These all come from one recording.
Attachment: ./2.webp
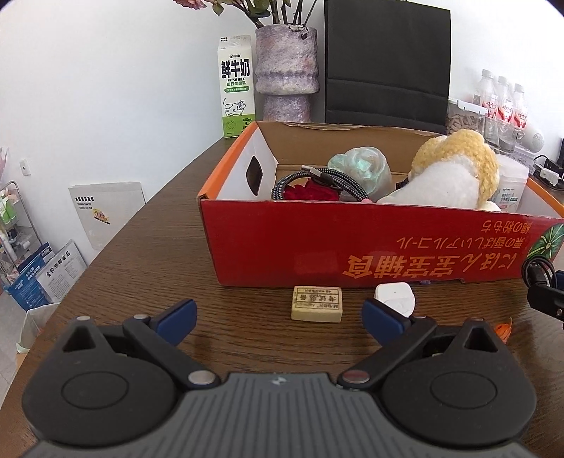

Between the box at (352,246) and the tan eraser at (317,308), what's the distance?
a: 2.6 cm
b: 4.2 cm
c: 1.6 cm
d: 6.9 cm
b: 4.2 cm
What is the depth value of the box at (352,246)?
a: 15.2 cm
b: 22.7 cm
a: 15.2 cm
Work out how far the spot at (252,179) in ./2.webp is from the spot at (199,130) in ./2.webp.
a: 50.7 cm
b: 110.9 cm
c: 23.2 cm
a: 50.7 cm
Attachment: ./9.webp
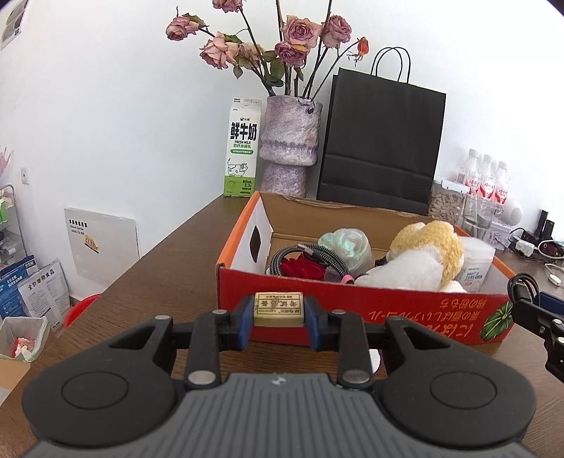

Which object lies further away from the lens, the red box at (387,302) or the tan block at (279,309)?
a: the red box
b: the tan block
a: the red box
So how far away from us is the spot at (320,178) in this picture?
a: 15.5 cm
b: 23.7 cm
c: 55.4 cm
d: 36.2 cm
c: 55.4 cm
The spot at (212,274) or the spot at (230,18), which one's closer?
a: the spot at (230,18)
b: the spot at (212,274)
b: the spot at (212,274)
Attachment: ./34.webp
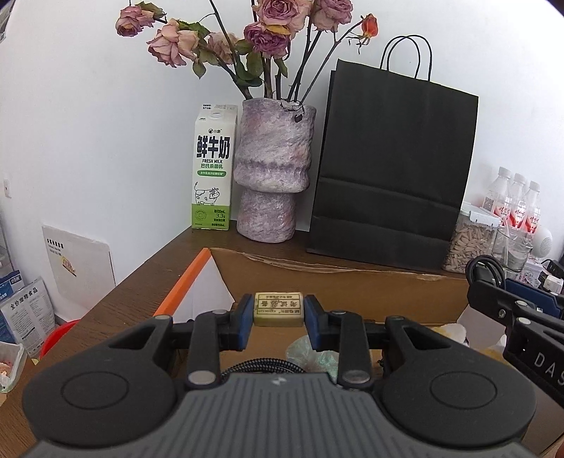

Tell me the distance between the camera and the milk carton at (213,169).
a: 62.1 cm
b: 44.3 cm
b: 44.3 cm
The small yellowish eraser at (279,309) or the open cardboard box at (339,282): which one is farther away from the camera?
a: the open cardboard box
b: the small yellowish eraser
a: the open cardboard box
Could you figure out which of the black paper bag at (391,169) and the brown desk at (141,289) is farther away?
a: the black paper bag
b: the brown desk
a: the black paper bag
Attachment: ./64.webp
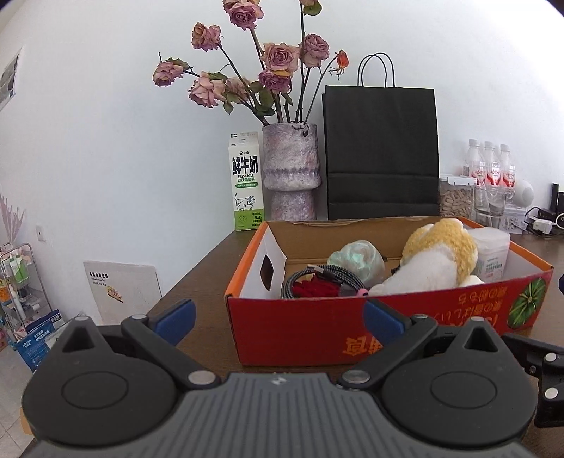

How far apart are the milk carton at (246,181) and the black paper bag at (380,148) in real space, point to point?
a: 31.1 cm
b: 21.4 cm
a: 31.1 cm
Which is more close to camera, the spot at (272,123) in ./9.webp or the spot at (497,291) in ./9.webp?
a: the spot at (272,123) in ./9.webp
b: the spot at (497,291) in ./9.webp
b: the spot at (497,291) in ./9.webp
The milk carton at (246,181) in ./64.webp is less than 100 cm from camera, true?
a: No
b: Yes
b: Yes
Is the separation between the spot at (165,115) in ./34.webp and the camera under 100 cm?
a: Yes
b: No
a: Yes
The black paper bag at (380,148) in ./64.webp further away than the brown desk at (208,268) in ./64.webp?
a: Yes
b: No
a: Yes
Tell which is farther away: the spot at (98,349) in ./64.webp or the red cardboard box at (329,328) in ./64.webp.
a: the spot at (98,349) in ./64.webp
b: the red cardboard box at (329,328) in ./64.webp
b: the red cardboard box at (329,328) in ./64.webp
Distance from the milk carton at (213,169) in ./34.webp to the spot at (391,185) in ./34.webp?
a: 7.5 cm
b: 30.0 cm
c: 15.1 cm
b: 30.0 cm
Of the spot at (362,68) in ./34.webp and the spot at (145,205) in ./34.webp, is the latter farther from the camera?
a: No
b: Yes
b: Yes
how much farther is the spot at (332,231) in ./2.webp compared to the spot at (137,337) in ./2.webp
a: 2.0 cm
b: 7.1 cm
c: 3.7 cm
b: 7.1 cm
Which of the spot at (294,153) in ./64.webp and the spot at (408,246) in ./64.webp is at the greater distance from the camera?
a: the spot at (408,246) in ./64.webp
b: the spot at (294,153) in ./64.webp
b: the spot at (294,153) in ./64.webp
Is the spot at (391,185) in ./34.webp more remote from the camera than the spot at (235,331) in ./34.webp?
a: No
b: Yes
b: Yes
